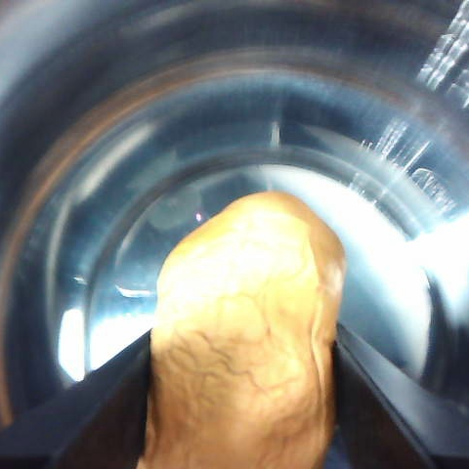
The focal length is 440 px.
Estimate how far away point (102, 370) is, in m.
0.096
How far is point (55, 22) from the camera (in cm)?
12.3
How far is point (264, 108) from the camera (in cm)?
15.8
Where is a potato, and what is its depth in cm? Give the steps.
Location: (242, 395)
Endpoints: (155, 326), (334, 338)
Size in the image = √((334 − 155)² + (338 − 326)²) = 179 px
True size ≈ 4.3 cm
Depth = focal length × true size / size in the image = 440 × 4.3 / 179 = 10.6 cm
